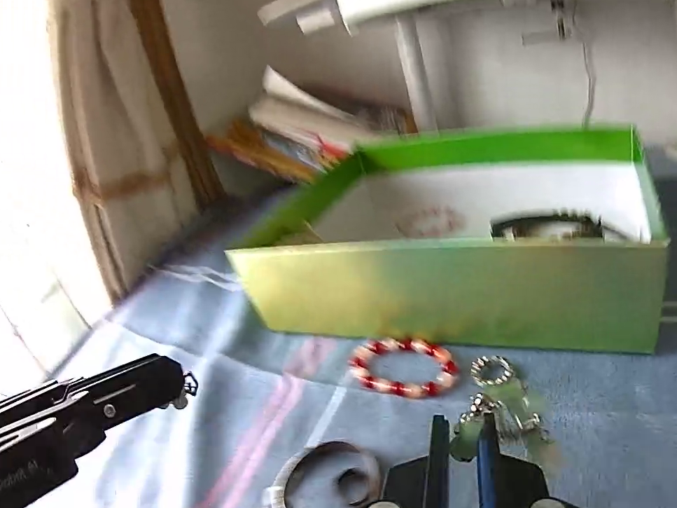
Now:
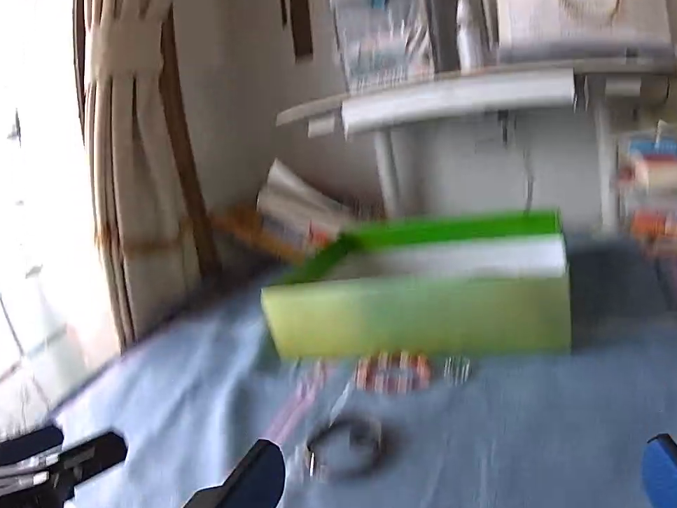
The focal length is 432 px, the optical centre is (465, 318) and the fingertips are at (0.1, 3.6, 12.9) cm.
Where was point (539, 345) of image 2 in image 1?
[611, 341]
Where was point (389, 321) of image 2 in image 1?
[403, 296]
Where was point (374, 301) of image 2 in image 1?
[383, 270]
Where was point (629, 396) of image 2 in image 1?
out of view
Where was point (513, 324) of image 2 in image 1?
[576, 308]
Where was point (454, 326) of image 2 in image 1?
[492, 308]
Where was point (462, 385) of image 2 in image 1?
[499, 396]
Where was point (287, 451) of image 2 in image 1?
[258, 487]
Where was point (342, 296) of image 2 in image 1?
[339, 261]
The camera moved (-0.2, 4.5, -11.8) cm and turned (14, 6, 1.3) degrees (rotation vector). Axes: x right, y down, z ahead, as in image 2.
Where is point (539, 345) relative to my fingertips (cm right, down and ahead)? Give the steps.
In image 1: (611, 341)
Lens distortion: small
Without the rotation = (611, 341) rotated by (-14, -6, -1.3) degrees = (569, 445)
Disparity in y = 445 - 345 = 100 px
Pixels from centre = 445 - 318 = 127 px
Depth = (focal length * move down - pixels from centre * move ahead) / disparity = (432 * 4.5 - 127 * (-11.8)) / 100 = (1944 - (-1498.6)) / 100 = 3442.6 / 100 = 34.4 cm
Right of the camera = (x - centre x) * depth / focal length = (539 - 465) * 34.4 / 432 = 5.9 cm
Down from the camera = (y - centre y) * depth / focal length = (345 - 318) * 34.4 / 432 = 2.1 cm
From the fingertips = (right, down, depth) - fingertips = (5.9, 2.1, 34.4) - (0.1, 3.6, 12.9) = (5.8, -1.5, 21.5) cm
Between the fingers? no
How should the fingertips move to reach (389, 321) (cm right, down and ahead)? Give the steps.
In image 1: (403, 296)
Lens distortion: small
Without the rotation = (403, 296) rotated by (-14, -6, -1.3) degrees = (355, 405)
Disparity in y = 405 - 321 = 84 px
Pixels from centre = 405 - 318 = 87 px
Depth = (focal length * move down - pixels from centre * move ahead) / disparity = (432 * 4.5 - 87 * (-11.8)) / 84 = (1944 - (-1026.6)) / 84 = 2970.6 / 84 = 35.4 cm
Right of the camera = (x - centre x) * depth / focal length = (389 - 465) * 35.4 / 432 = -6.2 cm
Down from the camera = (y - centre y) * depth / focal length = (321 - 318) * 35.4 / 432 = 0.2 cm
From the fingertips = (right, down, depth) - fingertips = (-6.2, 0.2, 35.4) - (0.1, 3.6, 12.9) = (-6.3, -3.4, 22.5) cm
Between the fingers? no
